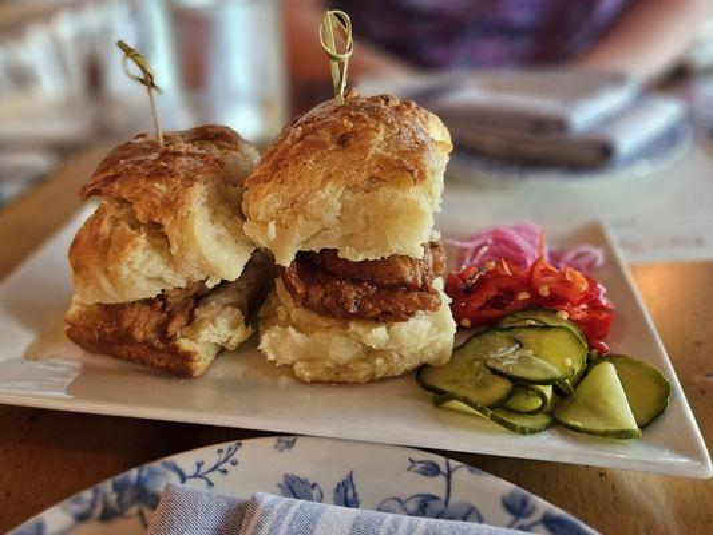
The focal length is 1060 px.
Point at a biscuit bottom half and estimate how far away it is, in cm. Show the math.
Pixel: (171, 324)
Edges: (72, 340), (257, 305)
Apparent span = sqrt((257 - 72)^2 + (340 - 305)^2) = 188 px
Real span: about 7.1 cm
Distance = focal length * real span / apparent span = 1060 * 7.1 / 188 = 40.0 cm
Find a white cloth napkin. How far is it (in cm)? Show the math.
Pixel: (577, 145)
Edges: (459, 145), (681, 121)
Apparent span = sqrt((681 - 459)^2 + (145 - 121)^2) = 223 px
Real span: about 13.0 cm
Distance = focal length * real span / apparent span = 1060 * 13.0 / 223 = 61.8 cm
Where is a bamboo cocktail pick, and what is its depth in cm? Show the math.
Pixel: (143, 82)
Edges: (123, 42), (162, 147)
Apparent span = sqrt((162 - 123)^2 + (147 - 42)^2) = 112 px
Real span: about 4.2 cm
Distance = focal length * real span / apparent span = 1060 * 4.2 / 112 = 39.8 cm
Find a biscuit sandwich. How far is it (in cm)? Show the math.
Pixel: (355, 241)
Edges: (352, 380), (355, 94)
Apparent span = sqrt((355 - 352)^2 + (380 - 94)^2) = 286 px
Real span: about 10.3 cm
Distance = focal length * real span / apparent span = 1060 * 10.3 / 286 = 38.2 cm
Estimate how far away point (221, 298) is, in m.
0.41
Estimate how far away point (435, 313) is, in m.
0.39
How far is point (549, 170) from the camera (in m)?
0.61
